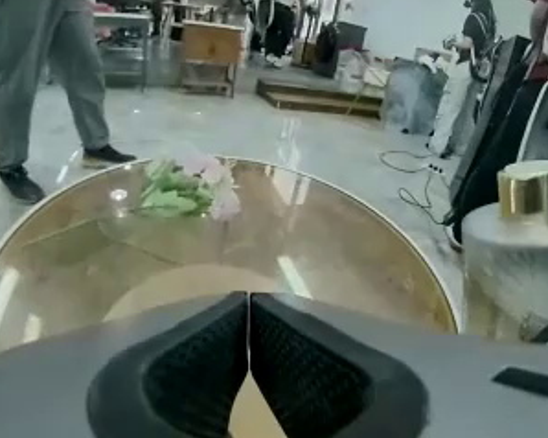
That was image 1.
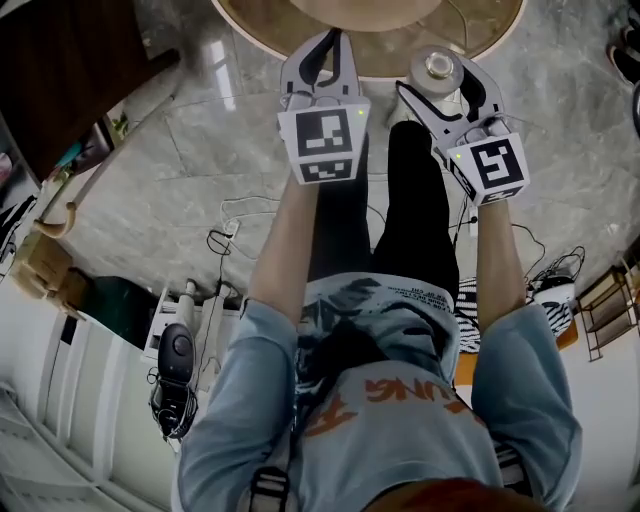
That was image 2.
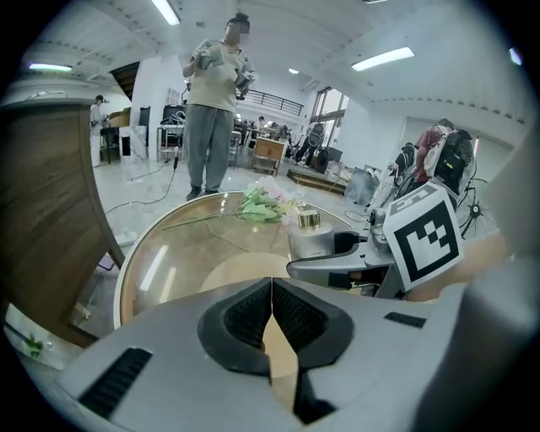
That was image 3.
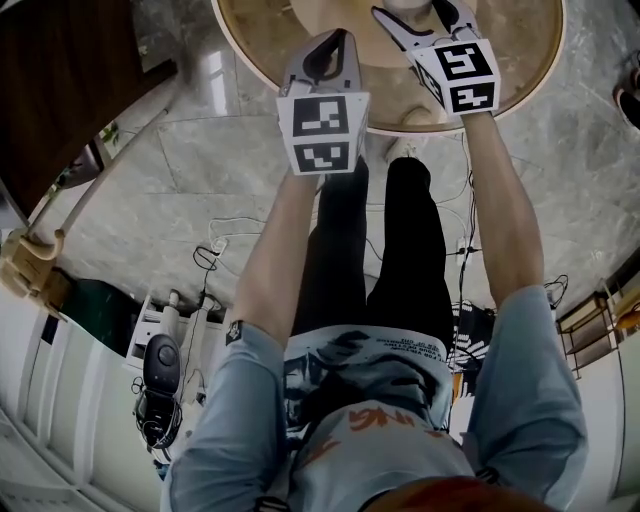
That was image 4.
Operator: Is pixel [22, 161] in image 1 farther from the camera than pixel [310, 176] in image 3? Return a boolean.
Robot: False
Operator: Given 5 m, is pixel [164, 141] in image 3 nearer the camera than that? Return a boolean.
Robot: True
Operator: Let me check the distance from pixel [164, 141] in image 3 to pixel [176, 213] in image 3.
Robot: 3.43 m.
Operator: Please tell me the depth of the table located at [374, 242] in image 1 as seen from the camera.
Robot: 0.48 m.
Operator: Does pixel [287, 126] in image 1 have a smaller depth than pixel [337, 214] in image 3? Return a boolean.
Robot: False
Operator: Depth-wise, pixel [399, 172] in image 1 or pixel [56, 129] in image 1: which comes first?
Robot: Pixel [56, 129] in image 1.
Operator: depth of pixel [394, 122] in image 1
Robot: 3.00 m.
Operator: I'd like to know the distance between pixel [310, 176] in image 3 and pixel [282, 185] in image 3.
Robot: 1.04 m.
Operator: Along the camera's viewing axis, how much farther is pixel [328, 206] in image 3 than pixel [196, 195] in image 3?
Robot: 0.86 m.
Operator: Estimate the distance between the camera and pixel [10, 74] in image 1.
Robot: 0.63 m.
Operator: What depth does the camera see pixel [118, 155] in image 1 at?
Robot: 1.21 m.
